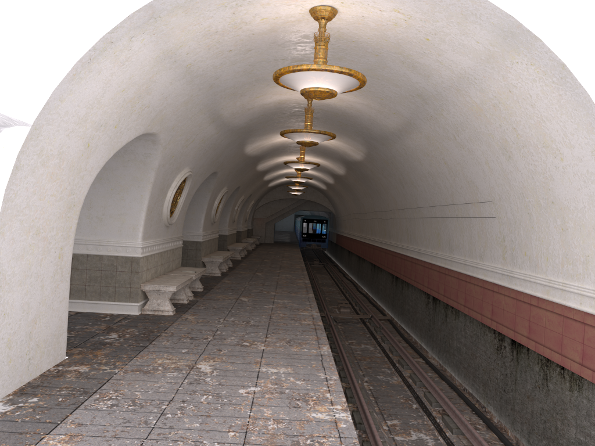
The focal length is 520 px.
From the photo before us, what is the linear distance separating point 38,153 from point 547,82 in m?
4.70

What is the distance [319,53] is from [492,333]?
509 cm

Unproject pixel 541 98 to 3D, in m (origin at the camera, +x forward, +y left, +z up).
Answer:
(5.04, -2.38, 1.22)

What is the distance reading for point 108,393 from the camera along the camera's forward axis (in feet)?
16.1

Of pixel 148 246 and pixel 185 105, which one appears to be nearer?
pixel 185 105

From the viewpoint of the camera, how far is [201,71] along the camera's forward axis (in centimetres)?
649

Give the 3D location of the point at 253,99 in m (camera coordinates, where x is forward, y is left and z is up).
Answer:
(8.98, 0.77, 2.15)

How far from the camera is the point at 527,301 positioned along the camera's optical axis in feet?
21.7

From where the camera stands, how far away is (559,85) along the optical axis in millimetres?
4654

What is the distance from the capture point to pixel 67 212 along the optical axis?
5.62 meters

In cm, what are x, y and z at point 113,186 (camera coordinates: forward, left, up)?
(851, 305, 60)

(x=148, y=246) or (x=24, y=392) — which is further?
(x=148, y=246)

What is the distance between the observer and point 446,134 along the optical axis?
783 centimetres

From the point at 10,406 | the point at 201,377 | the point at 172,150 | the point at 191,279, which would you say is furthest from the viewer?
the point at 191,279

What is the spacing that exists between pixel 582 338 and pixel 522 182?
1997mm

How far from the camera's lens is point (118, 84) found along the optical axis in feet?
17.2

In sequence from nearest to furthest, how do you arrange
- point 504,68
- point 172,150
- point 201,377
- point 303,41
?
point 504,68 < point 201,377 < point 303,41 < point 172,150

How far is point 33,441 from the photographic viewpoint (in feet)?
12.6

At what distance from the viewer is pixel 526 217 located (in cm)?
654

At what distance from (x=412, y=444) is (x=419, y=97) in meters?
4.78

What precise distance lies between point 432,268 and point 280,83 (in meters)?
6.74

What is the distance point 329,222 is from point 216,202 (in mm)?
24726

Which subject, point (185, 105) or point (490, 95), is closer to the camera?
point (490, 95)
